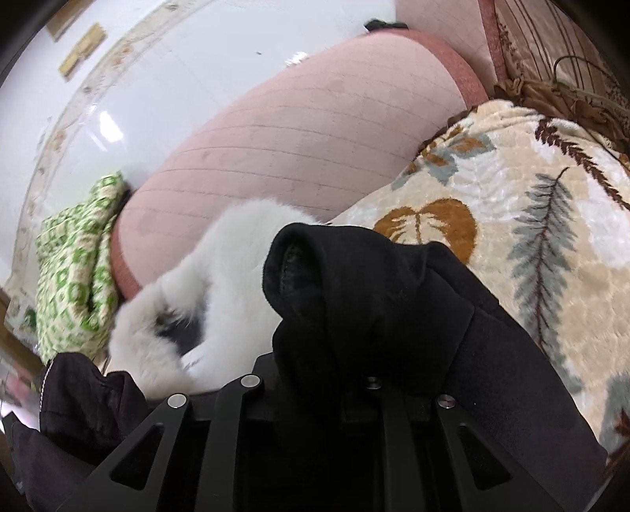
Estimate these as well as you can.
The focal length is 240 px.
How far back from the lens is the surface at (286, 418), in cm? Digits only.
7.3

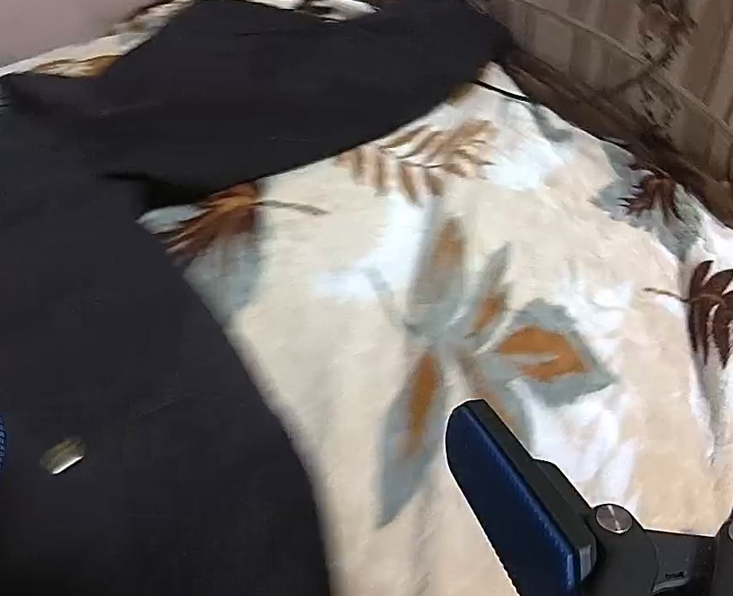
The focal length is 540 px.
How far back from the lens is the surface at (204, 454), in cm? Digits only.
16.0

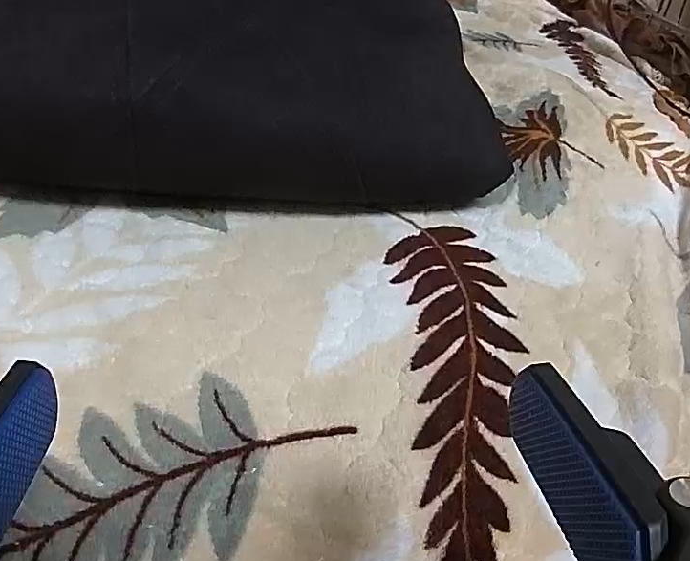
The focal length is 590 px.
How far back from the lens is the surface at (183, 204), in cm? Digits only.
25.4

